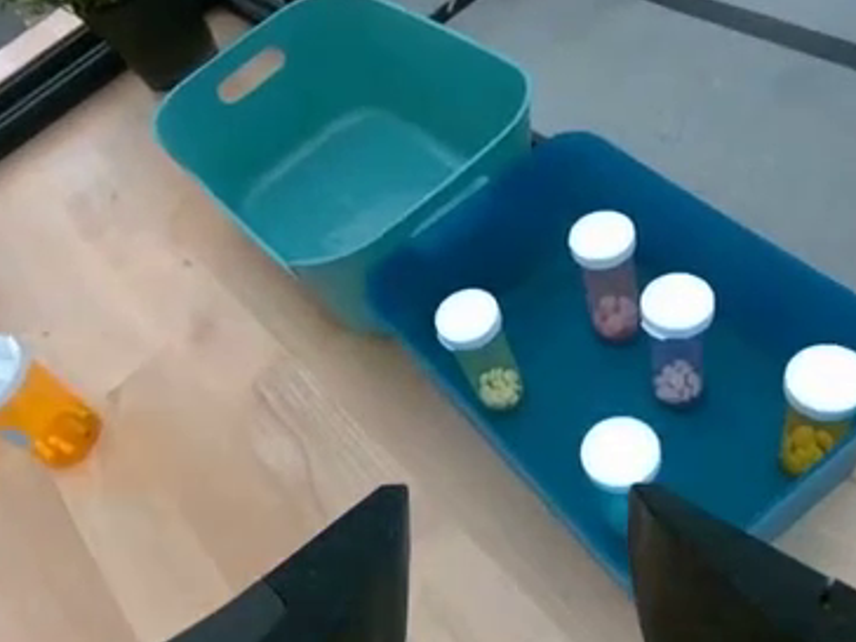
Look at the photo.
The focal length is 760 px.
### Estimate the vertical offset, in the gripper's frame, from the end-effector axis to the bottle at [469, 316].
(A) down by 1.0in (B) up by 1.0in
A

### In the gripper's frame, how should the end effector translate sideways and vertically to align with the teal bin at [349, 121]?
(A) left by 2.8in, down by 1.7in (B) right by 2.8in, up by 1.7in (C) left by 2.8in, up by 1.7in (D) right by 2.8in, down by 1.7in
C

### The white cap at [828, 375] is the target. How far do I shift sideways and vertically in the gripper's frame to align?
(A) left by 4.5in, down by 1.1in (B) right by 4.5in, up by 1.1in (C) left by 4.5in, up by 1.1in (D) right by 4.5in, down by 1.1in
D

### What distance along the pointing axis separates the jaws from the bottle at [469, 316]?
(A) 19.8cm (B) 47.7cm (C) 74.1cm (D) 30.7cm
A

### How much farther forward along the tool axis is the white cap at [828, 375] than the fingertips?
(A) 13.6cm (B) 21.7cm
A

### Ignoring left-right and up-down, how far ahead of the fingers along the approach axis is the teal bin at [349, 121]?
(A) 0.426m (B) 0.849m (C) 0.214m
A

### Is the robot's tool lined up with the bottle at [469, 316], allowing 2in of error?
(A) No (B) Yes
B

